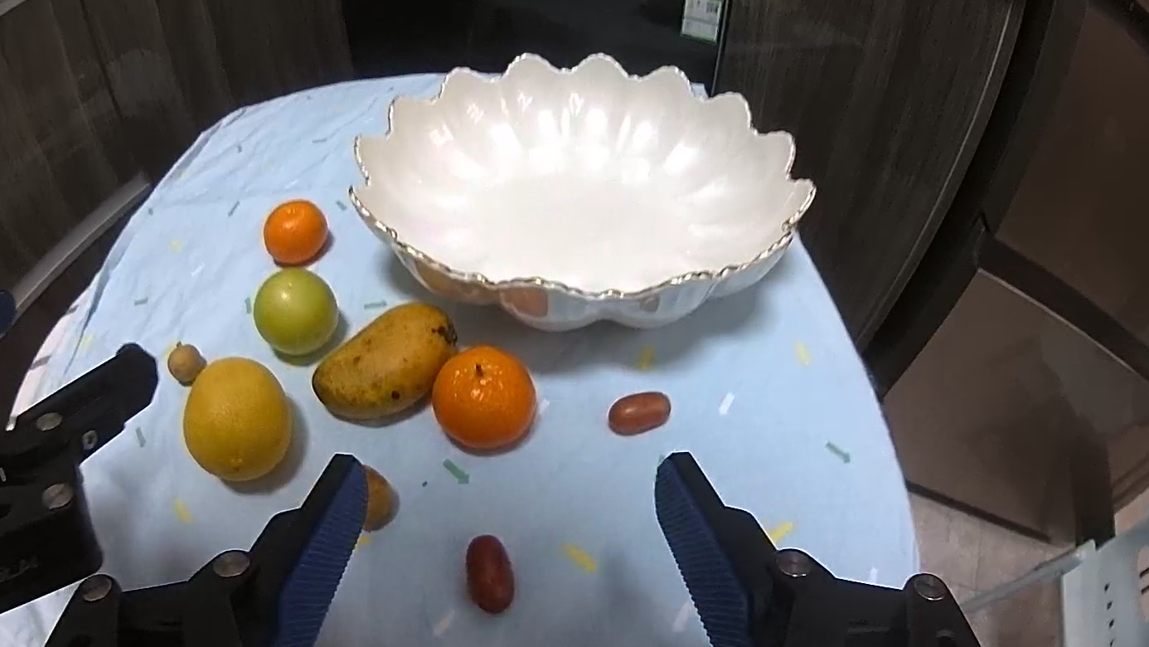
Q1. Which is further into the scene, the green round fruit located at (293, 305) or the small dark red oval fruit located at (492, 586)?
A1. the green round fruit

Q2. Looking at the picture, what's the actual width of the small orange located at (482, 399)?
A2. approximately 1.8 inches

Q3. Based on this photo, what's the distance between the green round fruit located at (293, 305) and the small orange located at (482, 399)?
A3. approximately 4.6 inches

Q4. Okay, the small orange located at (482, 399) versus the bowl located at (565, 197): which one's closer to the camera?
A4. the small orange

